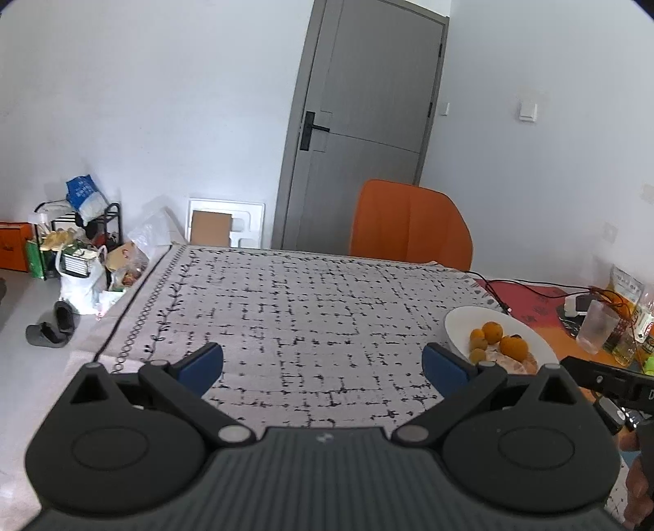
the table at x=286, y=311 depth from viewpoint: 43.2 cm
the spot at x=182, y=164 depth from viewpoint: 155.7 cm
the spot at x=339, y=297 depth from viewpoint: 49.4 cm
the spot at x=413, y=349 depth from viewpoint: 40.1 cm
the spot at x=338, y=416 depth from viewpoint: 28.0 cm
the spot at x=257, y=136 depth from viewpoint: 157.9 cm
